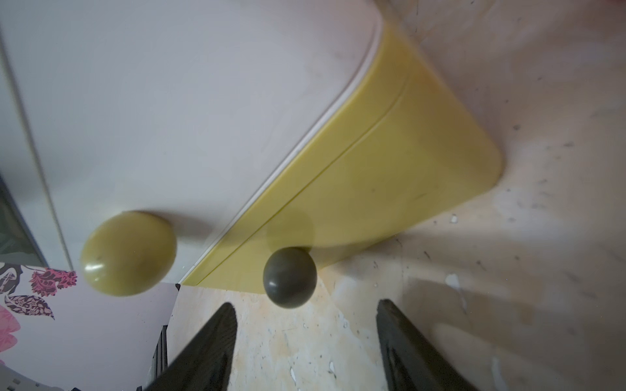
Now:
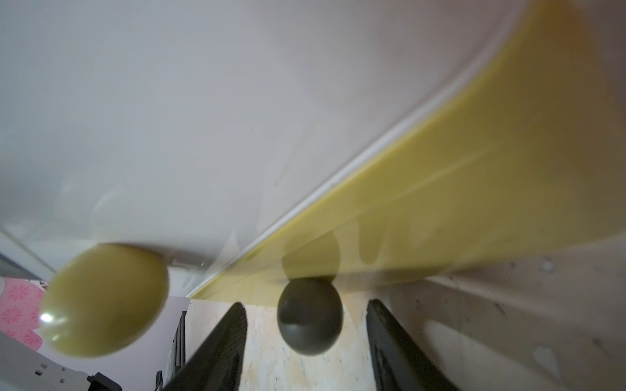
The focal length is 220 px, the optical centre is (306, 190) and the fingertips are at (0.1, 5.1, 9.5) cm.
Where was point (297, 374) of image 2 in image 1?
[281, 347]
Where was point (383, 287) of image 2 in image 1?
[349, 256]
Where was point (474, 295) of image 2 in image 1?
[412, 249]
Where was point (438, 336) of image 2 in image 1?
[388, 284]
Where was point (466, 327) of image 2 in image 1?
[406, 273]
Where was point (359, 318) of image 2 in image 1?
[332, 286]
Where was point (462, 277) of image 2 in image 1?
[404, 238]
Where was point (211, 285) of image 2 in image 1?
[207, 263]
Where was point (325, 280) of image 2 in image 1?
[302, 249]
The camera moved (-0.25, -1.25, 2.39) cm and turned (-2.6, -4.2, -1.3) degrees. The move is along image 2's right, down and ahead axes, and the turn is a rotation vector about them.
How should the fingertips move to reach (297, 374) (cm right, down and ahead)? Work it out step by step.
Same point in image 1: (281, 347)
Lens distortion: small
Without the rotation = (281, 347) rotated by (2.6, 4.2, 1.3) degrees = (294, 331)
Parallax in y = 331 - 374 = -43 px
Pixels from centre = 331 - 190 = 141 px
Depth = (focal length * move down - pixels from centre * move ahead) / parallax = (220 * (-1.25) - 141 * 2.39) / (-43) = (-275 - 336.99) / (-43) = -611.99 / (-43) = 14.2 cm
Right of the camera ~ -0.6 cm
Down from the camera ~ 11.1 cm
Offset = (right, down, depth) - fingertips = (-0.6, 11.1, 14.2) - (0.1, 5.1, 9.5) = (-0.7, 6.0, 4.7) cm
Between the fingers? no
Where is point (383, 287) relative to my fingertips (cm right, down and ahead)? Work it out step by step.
Same point in image 1: (349, 256)
Lens distortion: small
Without the rotation = (349, 256) rotated by (2.6, 4.2, 1.3) degrees = (364, 247)
Parallax in y = 247 - 287 = -40 px
Pixels from centre = 247 - 190 = 57 px
Depth = (focal length * move down - pixels from centre * move ahead) / parallax = (220 * (-1.25) - 57 * 2.39) / (-40) = (-275 - 136.23) / (-40) = -411.23 / (-40) = 10.3 cm
Right of the camera ~ 3.6 cm
Down from the camera ~ 4.2 cm
Offset = (right, down, depth) - fingertips = (3.6, 4.2, 10.3) - (0.1, 5.1, 9.5) = (3.5, -0.9, 0.8) cm
Between the fingers? maybe
